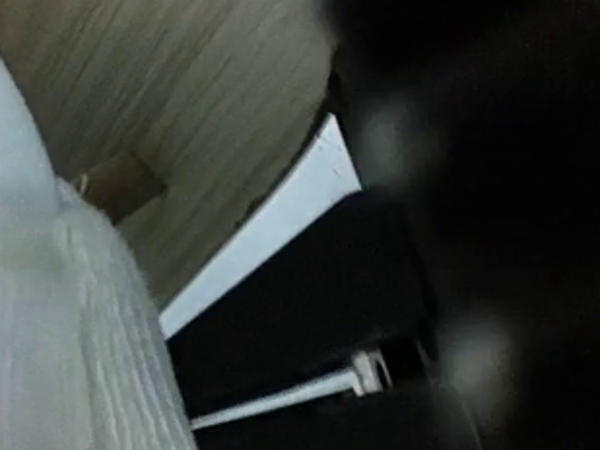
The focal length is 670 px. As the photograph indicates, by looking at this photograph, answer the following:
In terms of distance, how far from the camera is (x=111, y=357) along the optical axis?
0.09m

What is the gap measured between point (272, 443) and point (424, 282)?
0.03 metres

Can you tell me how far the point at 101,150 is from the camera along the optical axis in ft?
0.47

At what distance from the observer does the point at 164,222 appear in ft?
0.48

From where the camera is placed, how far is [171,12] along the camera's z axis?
12.4cm

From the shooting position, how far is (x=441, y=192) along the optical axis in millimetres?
91

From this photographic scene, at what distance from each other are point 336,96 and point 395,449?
0.05 metres

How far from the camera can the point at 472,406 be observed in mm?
85

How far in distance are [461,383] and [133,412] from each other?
0.04 meters

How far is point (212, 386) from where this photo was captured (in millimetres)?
93

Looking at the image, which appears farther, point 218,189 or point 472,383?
point 218,189

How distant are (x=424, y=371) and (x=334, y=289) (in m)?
0.02

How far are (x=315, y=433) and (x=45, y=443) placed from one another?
0.04 metres

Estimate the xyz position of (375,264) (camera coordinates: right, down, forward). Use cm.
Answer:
(1.0, 0.5, 9.2)

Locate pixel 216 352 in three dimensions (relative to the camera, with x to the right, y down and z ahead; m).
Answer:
(-0.012, 0.018, 0.094)

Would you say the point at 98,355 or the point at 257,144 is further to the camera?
the point at 257,144

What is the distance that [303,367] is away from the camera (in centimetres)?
9.1

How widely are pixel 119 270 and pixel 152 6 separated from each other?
0.06 meters

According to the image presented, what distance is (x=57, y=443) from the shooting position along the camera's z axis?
0.248 ft

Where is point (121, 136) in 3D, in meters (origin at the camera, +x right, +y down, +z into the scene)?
(-0.039, -0.019, 0.141)
